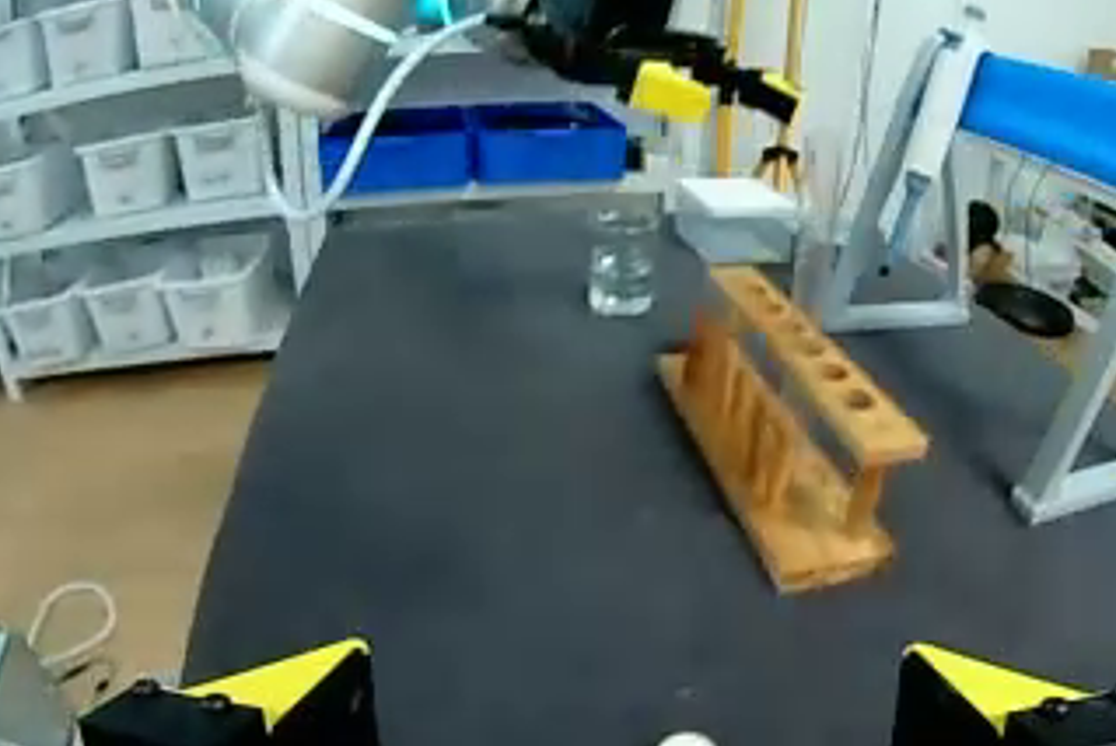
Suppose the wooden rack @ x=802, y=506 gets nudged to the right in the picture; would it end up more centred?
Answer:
no
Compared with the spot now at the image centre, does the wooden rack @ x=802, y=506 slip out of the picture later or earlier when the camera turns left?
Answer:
earlier
